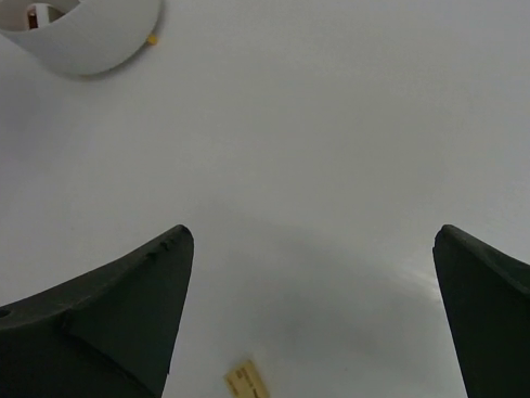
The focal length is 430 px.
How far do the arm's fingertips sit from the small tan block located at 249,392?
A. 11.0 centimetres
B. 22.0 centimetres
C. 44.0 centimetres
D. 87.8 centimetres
B

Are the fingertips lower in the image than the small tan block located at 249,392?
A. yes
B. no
B

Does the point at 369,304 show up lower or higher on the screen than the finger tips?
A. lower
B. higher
A

